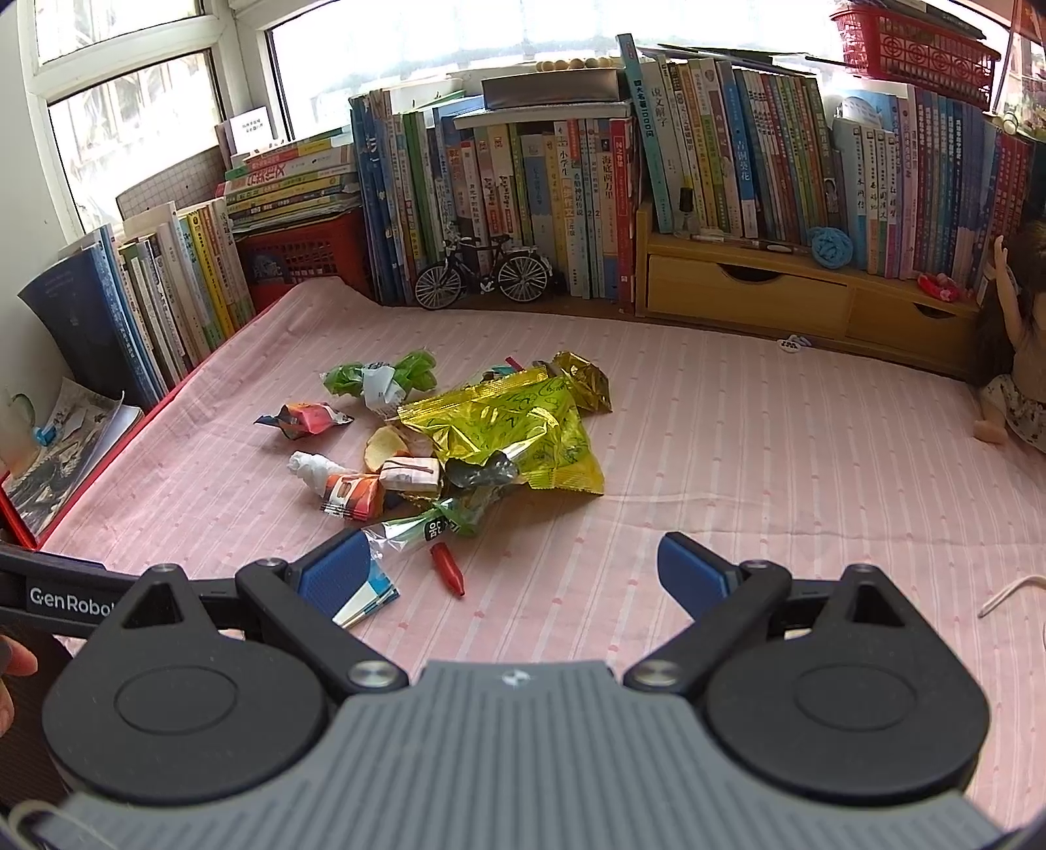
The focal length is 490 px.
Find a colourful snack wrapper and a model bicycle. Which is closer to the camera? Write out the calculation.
Colourful snack wrapper: pixel (299, 420), depth ≈ 41.7 cm
Model bicycle: pixel (521, 272), depth ≈ 59.5 cm
Compare the depths: 41.7 < 59.5
Closer to the camera: colourful snack wrapper
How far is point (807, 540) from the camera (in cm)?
30.0
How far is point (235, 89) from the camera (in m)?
0.67
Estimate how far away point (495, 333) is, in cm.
55.7
